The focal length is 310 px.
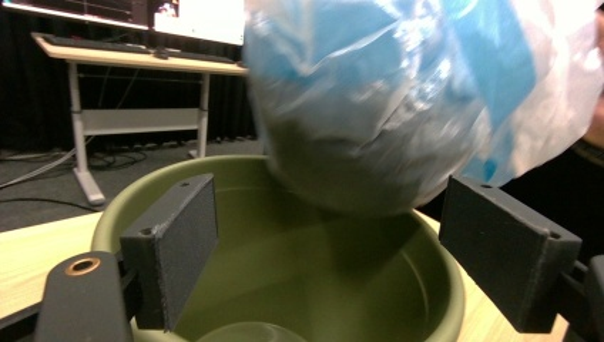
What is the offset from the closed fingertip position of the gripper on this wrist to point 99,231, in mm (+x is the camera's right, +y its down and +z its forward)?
(-115, 24, 46)

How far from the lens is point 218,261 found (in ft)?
0.94

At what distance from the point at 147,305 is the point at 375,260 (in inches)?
8.63

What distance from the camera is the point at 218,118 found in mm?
2587

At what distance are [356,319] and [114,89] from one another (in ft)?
7.25

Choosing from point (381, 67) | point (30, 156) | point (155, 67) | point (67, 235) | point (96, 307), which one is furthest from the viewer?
point (30, 156)

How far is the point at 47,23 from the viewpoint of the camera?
1.70 meters

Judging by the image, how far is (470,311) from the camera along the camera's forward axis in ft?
1.46

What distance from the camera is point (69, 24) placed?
5.418 feet

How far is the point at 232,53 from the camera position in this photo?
2.25m

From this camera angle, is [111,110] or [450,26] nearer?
[450,26]

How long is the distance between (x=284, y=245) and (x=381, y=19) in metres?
0.23

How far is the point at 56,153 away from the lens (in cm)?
203.6

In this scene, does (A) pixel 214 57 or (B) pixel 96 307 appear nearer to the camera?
(B) pixel 96 307

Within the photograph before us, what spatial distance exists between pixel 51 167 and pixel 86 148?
0.819 ft

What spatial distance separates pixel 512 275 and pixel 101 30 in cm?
220.2

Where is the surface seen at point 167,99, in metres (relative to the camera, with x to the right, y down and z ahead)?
(-0.959, -0.513, 2.192)

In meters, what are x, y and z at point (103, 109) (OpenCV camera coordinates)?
(-1.272, -0.398, 1.963)

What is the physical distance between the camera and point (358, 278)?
0.893 ft

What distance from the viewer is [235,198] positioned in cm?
28.6

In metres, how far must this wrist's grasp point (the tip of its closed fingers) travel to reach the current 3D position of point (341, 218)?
0.18

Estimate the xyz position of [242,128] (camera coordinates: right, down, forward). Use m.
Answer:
(-0.531, -0.379, 2.777)

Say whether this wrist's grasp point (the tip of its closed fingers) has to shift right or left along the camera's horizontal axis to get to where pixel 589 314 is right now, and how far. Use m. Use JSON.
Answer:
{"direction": "right", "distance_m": 0.046}

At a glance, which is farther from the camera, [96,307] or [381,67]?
[381,67]

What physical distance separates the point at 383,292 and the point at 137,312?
215mm

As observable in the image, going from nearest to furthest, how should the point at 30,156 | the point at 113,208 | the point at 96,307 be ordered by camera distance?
the point at 96,307, the point at 113,208, the point at 30,156

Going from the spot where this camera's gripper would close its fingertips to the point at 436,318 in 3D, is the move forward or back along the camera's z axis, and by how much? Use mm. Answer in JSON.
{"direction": "forward", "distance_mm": 57}
